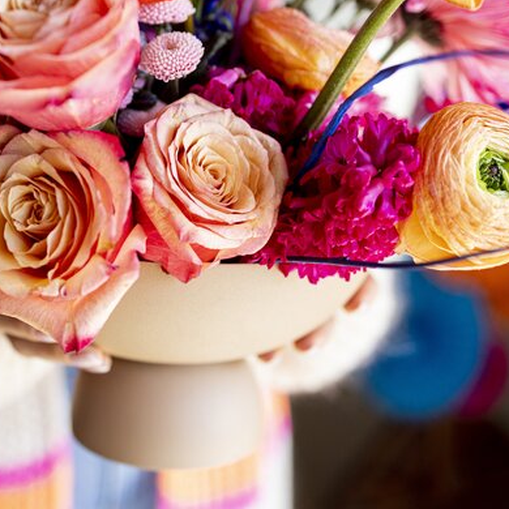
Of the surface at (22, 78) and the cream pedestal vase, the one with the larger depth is the cream pedestal vase.
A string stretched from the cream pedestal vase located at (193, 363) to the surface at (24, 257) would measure twenty centimetres.
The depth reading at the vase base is eighty-seven centimetres.
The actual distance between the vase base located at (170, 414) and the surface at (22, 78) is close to twenty-nine centimetres.
